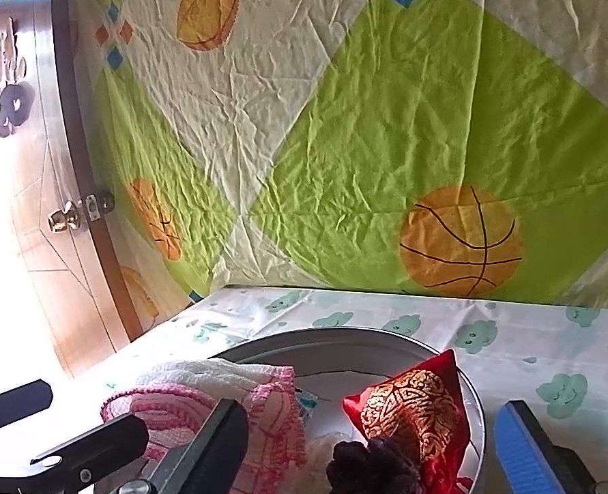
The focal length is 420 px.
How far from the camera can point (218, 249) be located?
0.688 meters

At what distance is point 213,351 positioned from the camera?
0.515 metres

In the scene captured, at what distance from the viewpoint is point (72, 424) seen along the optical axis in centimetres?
40.9

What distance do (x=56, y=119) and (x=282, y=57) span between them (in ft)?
1.917

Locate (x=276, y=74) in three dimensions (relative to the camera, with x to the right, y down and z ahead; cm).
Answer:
(-4.1, -21.7, 49.6)

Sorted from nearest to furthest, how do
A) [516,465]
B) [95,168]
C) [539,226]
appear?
[516,465]
[539,226]
[95,168]

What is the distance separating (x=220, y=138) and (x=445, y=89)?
330mm

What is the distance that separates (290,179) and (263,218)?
8.3 centimetres

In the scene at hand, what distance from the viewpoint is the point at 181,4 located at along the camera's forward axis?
21.61 inches

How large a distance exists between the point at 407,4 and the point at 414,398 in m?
0.374

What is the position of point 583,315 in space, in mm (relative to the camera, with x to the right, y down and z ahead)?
(297, 68, 373)

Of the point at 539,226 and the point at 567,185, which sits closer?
the point at 567,185

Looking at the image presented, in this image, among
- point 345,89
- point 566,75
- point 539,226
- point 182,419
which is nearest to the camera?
point 182,419

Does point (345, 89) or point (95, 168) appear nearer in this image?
point (345, 89)

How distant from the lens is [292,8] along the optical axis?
1.479ft

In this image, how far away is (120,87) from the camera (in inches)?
27.36

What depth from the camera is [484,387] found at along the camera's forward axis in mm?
322

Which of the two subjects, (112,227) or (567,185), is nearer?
(567,185)

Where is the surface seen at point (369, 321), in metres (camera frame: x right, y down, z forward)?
(0.079, 0.091, 0.499)

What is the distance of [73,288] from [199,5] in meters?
0.777

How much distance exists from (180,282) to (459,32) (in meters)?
0.678

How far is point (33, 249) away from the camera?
110.8 centimetres

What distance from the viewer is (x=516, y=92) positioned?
0.344m
